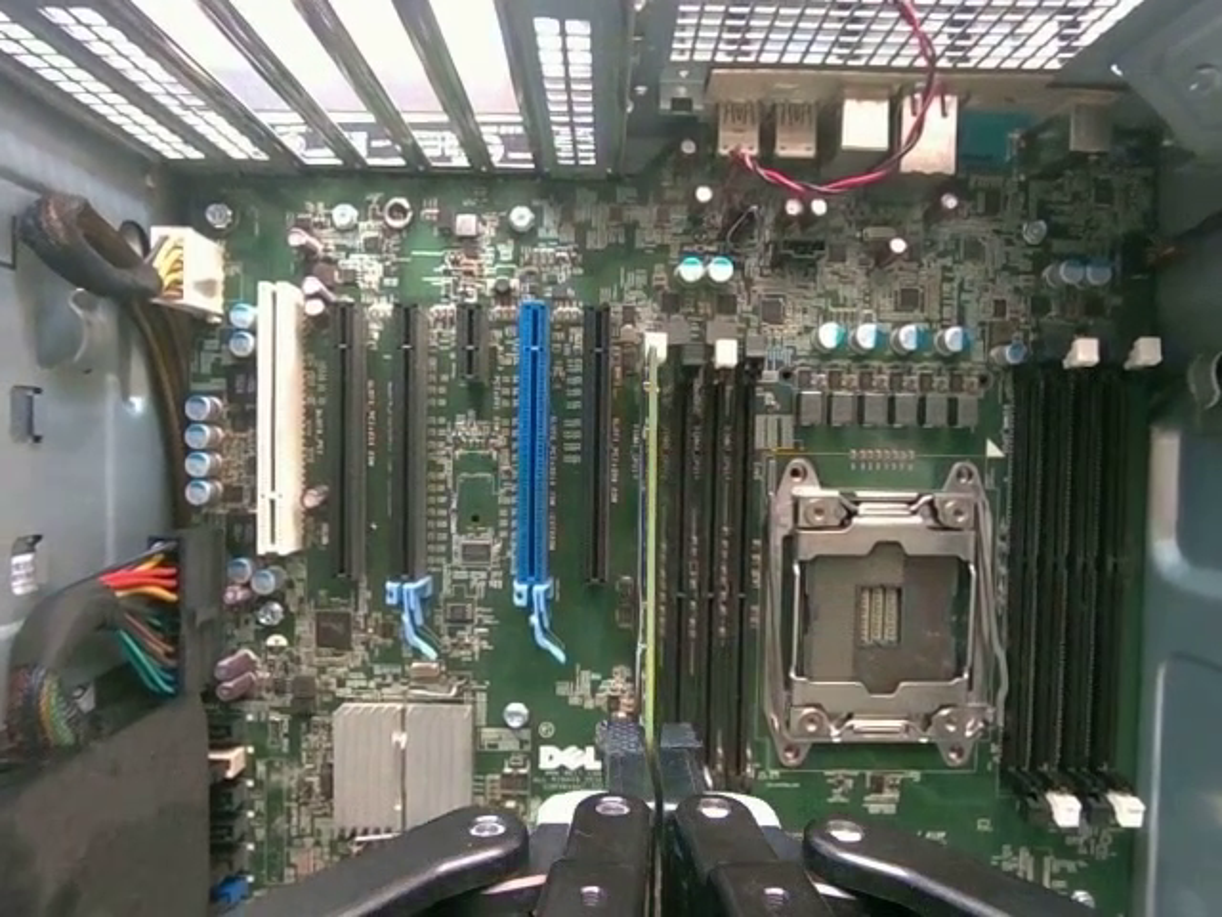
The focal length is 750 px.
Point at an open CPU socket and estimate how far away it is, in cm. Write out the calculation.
Pixel: (881, 612)
Endpoints: (884, 491), (884, 742)
Size in pixels = 742 - 491 = 251 px
True size: about 8.4 cm
Depth = focal length * true size / size in pixels = 750 * 8.4 / 251 = 25.1 cm
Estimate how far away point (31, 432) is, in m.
0.193
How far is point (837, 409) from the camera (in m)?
0.248
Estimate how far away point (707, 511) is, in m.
0.251
